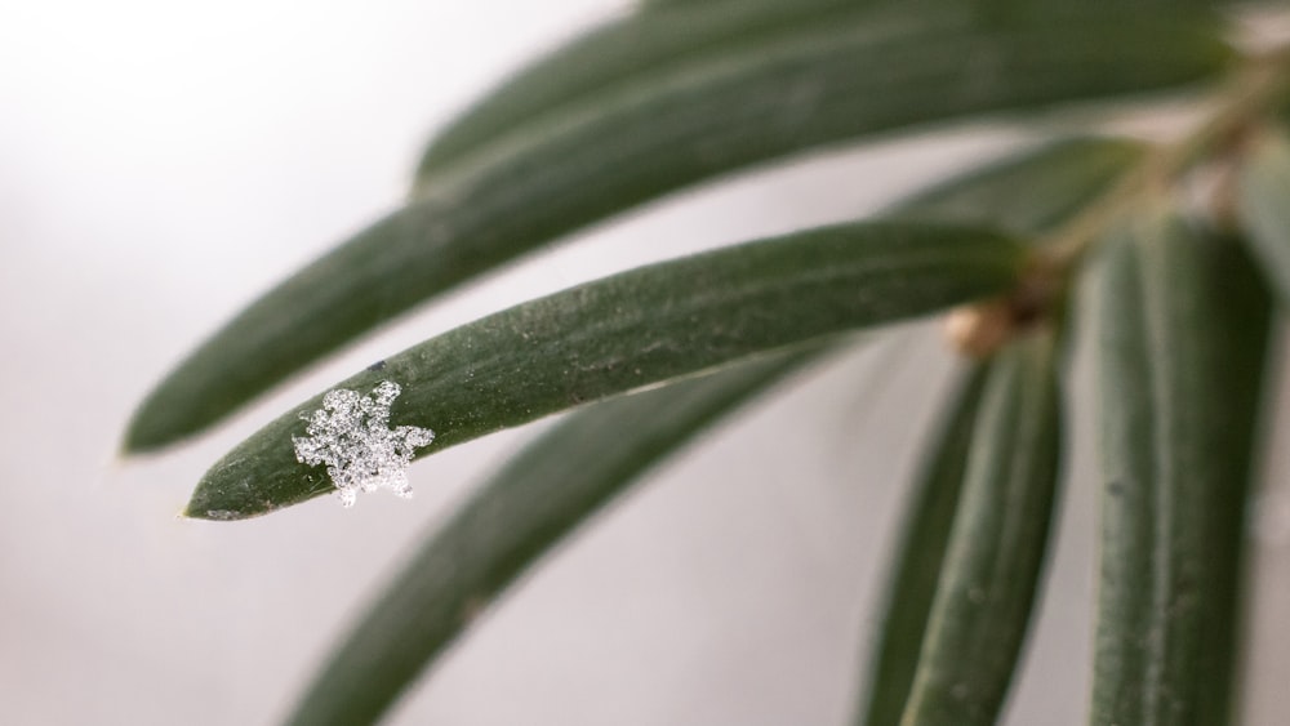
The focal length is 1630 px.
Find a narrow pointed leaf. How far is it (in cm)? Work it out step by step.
Location: (640, 338)
Endpoints: (201, 480), (1014, 241)
Span in the image = √((1014 - 201)² + (480 - 241)²) = 847 px
Real span ≈ 2.0 cm
Depth = focal length × real span / span in the image = 1630 × 2.0 / 847 = 3.8 cm
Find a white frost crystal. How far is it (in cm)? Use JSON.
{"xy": [360, 442], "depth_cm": 3.4}
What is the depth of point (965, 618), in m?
0.043
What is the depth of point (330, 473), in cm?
3.4
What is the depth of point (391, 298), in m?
0.045
